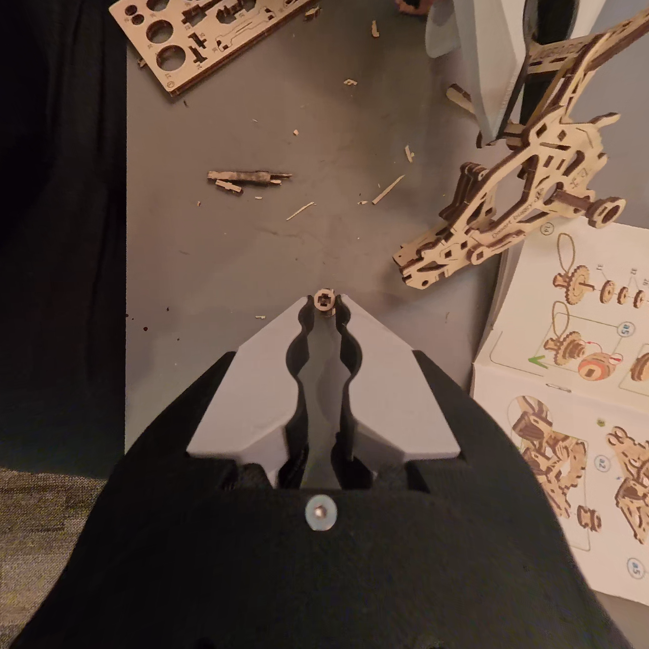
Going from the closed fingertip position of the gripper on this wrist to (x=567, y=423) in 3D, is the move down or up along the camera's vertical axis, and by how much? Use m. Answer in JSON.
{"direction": "down", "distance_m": 0.066}

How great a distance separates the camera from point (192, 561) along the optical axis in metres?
0.043

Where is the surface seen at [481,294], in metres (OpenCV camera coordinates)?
(0.093, -0.018, 0.161)

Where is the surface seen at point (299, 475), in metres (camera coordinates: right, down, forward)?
(-0.014, 0.087, 0.157)

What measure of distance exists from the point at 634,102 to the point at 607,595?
27.9 centimetres

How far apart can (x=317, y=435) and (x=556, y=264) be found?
0.500 feet

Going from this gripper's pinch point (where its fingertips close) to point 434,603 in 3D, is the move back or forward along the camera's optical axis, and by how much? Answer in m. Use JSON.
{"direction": "back", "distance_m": 0.113}

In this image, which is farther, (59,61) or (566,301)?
(59,61)

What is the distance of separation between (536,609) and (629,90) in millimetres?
276

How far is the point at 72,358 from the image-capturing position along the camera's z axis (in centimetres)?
18.5

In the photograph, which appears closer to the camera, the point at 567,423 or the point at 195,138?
the point at 567,423

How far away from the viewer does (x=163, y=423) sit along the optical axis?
69mm

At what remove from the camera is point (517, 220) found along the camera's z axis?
122 mm

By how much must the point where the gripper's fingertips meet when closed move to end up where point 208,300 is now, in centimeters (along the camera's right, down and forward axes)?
(-7.5, -0.1, 2.3)

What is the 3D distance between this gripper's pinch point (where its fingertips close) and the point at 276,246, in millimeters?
53

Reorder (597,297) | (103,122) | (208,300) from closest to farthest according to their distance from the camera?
(597,297) → (208,300) → (103,122)

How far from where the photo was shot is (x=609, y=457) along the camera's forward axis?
0.138 meters

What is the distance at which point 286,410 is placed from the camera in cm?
7.3

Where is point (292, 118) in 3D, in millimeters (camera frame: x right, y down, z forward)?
(-22, -141, 186)

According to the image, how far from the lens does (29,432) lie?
20.0cm

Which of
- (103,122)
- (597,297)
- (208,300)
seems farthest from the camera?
(103,122)

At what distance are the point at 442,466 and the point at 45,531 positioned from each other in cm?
133.4

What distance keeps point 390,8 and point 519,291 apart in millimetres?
215

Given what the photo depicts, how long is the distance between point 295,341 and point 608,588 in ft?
0.583

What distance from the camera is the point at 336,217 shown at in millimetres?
175

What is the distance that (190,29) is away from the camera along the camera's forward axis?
0.635 feet
